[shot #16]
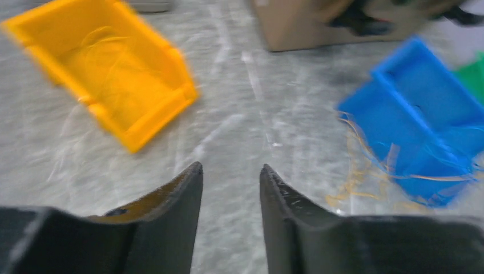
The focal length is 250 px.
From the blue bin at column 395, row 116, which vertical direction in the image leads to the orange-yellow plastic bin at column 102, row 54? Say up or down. Up.
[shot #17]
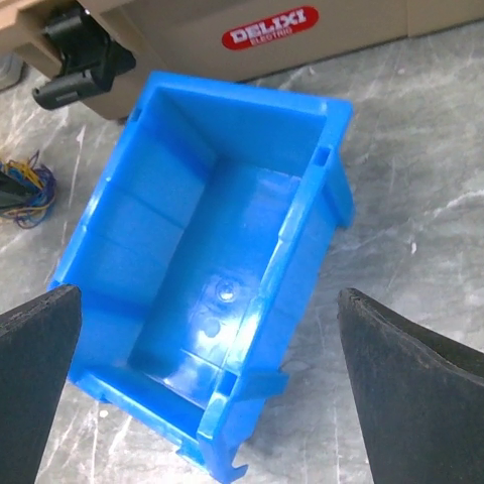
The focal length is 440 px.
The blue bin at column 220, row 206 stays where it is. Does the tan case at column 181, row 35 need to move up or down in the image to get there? Down.
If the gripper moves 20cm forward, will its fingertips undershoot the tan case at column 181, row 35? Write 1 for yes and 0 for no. 1
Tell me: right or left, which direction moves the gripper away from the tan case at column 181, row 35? Right.
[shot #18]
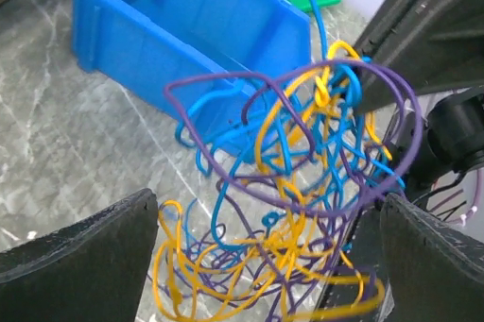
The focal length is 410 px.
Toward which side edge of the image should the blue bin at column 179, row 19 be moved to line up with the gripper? Right.
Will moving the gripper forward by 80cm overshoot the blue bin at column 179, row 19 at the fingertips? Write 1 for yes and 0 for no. 1
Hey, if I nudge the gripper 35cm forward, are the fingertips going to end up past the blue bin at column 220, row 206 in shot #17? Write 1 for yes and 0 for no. 1
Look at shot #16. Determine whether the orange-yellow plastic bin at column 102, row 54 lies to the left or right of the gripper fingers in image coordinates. Left.
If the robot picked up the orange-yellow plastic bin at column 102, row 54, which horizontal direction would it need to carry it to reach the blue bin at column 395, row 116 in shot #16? Right.
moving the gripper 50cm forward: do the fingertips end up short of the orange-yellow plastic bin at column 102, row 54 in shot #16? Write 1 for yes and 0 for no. 0
